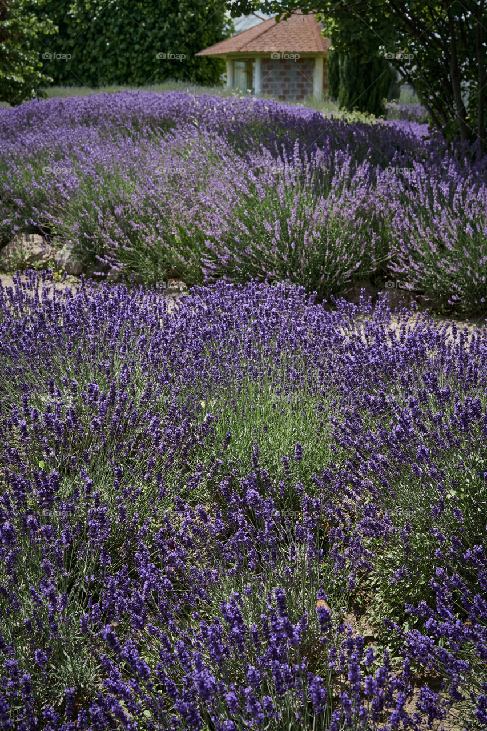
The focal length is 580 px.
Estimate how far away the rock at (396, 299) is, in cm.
526.6
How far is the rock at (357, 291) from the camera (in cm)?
525.8
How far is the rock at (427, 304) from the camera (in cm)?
513.7
